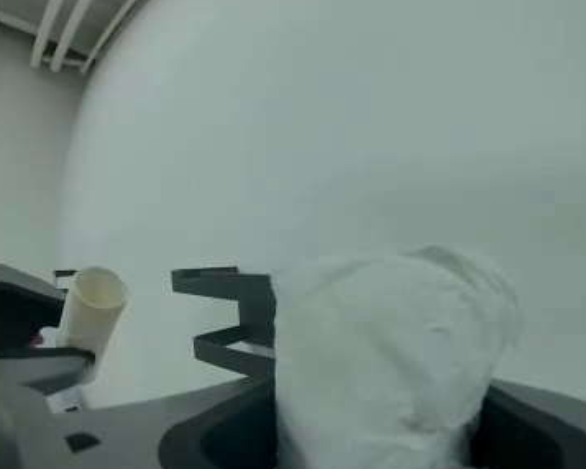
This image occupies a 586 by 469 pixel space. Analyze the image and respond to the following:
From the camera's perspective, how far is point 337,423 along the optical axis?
0.05 metres

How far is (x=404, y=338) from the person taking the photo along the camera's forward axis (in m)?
0.06

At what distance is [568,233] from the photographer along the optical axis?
0.381 ft

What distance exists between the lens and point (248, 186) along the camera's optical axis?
0.32m

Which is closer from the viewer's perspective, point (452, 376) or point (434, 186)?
point (452, 376)

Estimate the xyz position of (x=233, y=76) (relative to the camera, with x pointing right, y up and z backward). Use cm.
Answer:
(-10.4, 24.6, -37.3)

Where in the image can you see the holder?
(253, 305)

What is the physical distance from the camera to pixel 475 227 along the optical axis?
0.540 feet

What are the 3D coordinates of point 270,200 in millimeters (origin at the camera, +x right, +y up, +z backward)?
(-27, 39, -295)

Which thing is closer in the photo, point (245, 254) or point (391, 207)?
point (391, 207)

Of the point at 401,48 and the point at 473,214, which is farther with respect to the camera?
the point at 401,48

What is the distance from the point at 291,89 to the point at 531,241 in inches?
12.25

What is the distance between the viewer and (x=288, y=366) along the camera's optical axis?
2.72 inches

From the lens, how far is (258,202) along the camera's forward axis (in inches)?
12.02

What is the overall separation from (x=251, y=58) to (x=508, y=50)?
345mm

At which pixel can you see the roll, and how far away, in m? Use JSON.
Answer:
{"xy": [384, 409], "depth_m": 0.050}

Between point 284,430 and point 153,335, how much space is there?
1.604 feet

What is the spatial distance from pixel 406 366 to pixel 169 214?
0.45m

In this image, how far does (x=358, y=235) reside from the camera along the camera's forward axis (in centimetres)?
22.6
